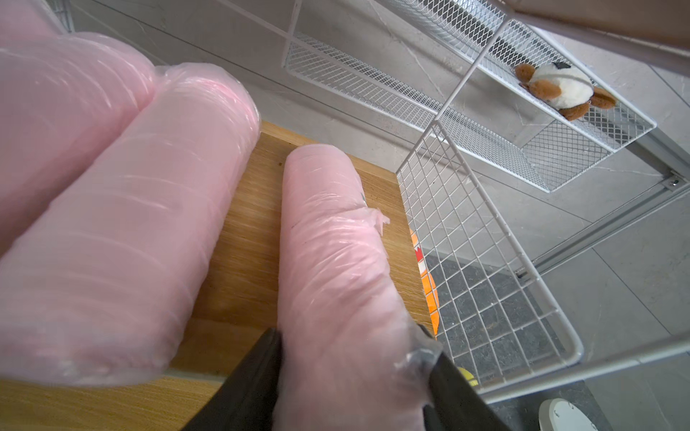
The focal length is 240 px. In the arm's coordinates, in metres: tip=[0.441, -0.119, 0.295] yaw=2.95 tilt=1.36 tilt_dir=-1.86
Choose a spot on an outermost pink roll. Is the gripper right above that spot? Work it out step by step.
Outermost pink roll: at (77, 86)
Spot straight below the gripper: (344, 342)
Gap right in the picture ≈ -0.134 m
Gap up in the picture ≈ 0.069 m
Picture right, in the arm's axes = (cos(yaw), sin(yaw)) = (cos(2.95), sin(2.95)) = (-0.982, 0.190)
Picture up, in the arm's axes = (-sin(yaw), cos(yaw)) = (-0.190, -0.982)
Move = gap right × picture right + gap up × picture up = -0.134 × (-0.982, 0.190) + 0.069 × (-0.190, -0.982) = (0.118, -0.093) m
Goal = tip + move = (0.441, -0.119) + (0.118, -0.093) = (0.559, -0.212) m
Distance to move = √(0.118² + (-0.093)²) = 0.150 m
Lined up (within 0.02 m)? 0.150 ≥ 0.02, so no
